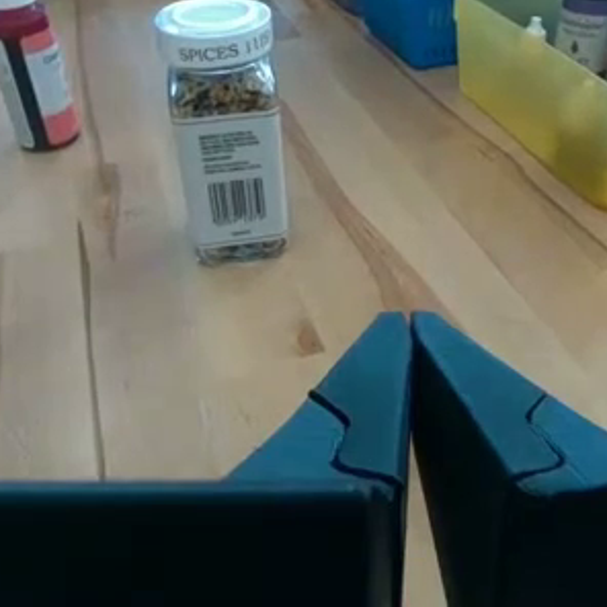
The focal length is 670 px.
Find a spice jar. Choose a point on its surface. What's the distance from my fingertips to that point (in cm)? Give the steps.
Where the fingertips would meet: pixel (422, 352), depth ≈ 10.9 cm
Spice jar: pixel (218, 35), depth ≈ 24.1 cm
Ahead = object depth − fingertip depth = 24.1 − 10.9 = 13.2 cm
Right of the fingertips ≈ -6.1 cm
Down from the fingertips ≈ -9.2 cm
Distance = √(ahead² + right² + down²) = √(13.2² + (-6.1)² + (-9.2)²) = 17.2 cm
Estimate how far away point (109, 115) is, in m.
0.418
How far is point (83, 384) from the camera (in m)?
0.248
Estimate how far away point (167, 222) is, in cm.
32.9
